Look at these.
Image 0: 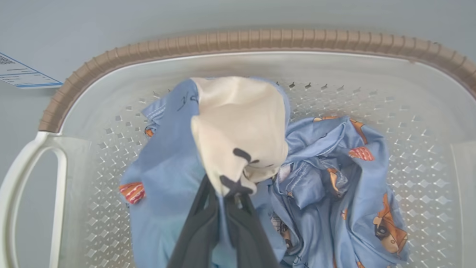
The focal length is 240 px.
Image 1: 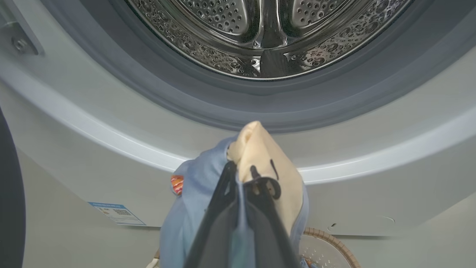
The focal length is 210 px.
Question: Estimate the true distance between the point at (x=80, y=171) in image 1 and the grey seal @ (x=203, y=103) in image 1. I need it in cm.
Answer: 20.0 centimeters

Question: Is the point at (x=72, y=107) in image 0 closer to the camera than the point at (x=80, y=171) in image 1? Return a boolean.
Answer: true

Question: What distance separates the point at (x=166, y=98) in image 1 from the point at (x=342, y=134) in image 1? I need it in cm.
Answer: 18.7 centimeters

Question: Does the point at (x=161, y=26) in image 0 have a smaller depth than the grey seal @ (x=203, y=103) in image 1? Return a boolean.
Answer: true

